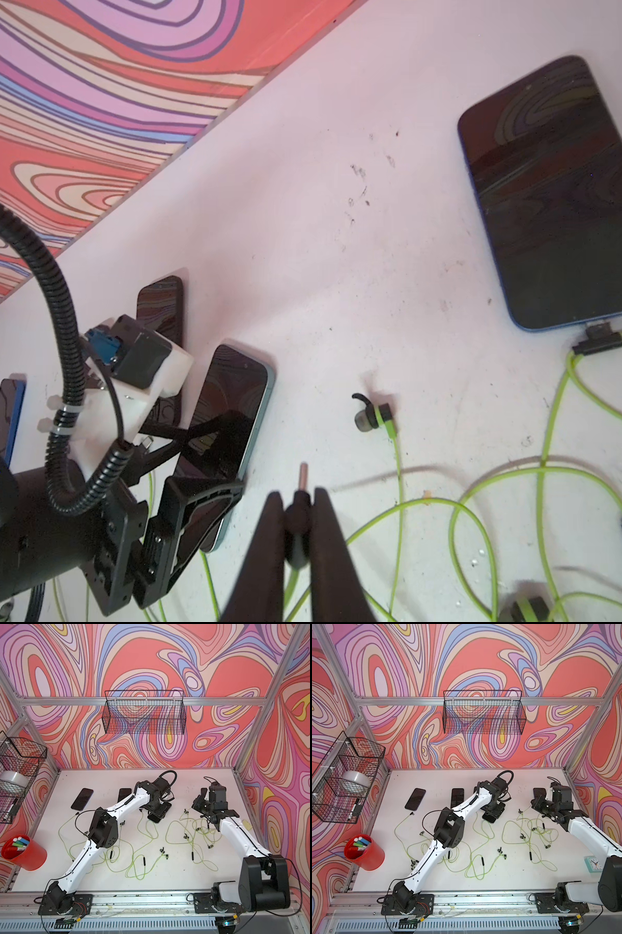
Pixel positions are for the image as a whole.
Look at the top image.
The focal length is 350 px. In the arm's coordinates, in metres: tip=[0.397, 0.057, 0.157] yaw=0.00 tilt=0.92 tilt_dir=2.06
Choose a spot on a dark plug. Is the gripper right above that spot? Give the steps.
Dark plug: pixel (297, 519)
Going straight down, the gripper lands at: (303, 509)
Error right in the picture: about 0.007 m
Error up in the picture: about 0.000 m
Picture right, in the arm's axes = (cos(yaw), sin(yaw)) = (cos(0.00), sin(0.00)) = (1.000, 0.000)
Picture up, in the arm's axes = (-sin(yaw), cos(yaw)) = (0.000, 1.000)
Move = error right * picture right + error up * picture up = 0.007 * (1.000, 0.000) + 0.000 * (0.000, 1.000) = (0.007, 0.000) m
Goal = tip + move = (0.397, 0.057) + (0.007, 0.000) = (0.404, 0.057) m
Distance to move = sqrt(0.007^2 + 0.000^2) = 0.007 m
Lined up (within 0.02 m)? 0.007 < 0.02, so yes
